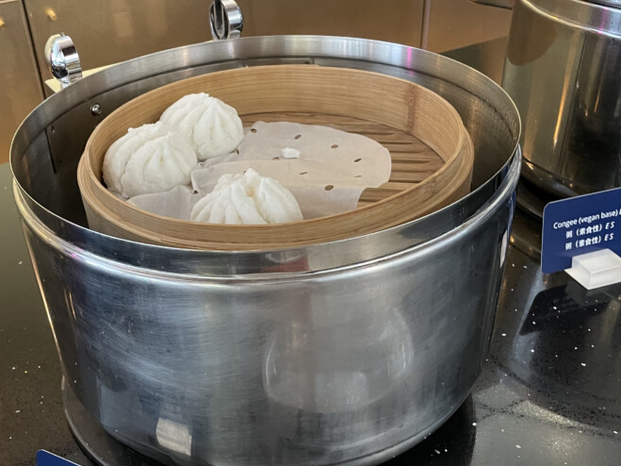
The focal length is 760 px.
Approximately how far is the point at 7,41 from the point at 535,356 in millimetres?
1848

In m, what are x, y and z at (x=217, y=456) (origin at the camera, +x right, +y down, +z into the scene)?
(-0.07, 0.16, 0.53)

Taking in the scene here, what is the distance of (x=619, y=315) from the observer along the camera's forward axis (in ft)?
2.73

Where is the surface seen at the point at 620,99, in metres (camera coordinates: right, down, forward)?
(0.32, -0.14, 0.85)

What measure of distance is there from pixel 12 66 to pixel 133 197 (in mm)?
1757

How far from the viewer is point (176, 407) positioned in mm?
516

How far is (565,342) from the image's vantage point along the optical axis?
0.80m

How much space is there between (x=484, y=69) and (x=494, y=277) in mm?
898

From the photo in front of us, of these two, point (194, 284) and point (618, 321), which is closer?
point (194, 284)

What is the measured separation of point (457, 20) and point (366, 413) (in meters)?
2.69

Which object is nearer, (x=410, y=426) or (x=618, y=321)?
(x=410, y=426)

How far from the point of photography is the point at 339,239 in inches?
20.1

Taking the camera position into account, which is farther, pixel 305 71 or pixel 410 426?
pixel 305 71

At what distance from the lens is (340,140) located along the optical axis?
0.71 m

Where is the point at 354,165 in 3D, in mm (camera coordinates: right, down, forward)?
(38, -58, 677)

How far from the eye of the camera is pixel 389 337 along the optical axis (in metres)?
0.51

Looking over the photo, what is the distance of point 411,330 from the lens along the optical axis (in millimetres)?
516

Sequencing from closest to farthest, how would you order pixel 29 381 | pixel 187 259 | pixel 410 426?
pixel 187 259 < pixel 410 426 < pixel 29 381

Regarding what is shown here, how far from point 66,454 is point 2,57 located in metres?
1.77

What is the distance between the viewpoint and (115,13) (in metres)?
2.23

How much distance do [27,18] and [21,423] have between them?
1.71m

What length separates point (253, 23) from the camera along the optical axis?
2.49 metres

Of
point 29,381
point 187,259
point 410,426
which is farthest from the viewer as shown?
point 29,381
